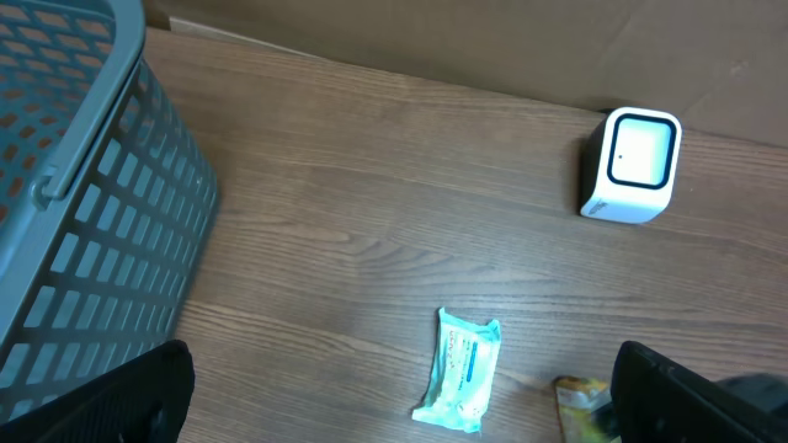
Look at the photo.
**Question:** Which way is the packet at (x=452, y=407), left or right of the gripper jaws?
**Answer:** Looks like right.

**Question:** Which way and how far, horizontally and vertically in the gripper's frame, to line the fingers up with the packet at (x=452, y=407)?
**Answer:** Shift 0.06 m to the right and 0.30 m down.

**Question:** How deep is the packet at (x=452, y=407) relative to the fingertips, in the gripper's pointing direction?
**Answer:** I'd say 0.23 m.

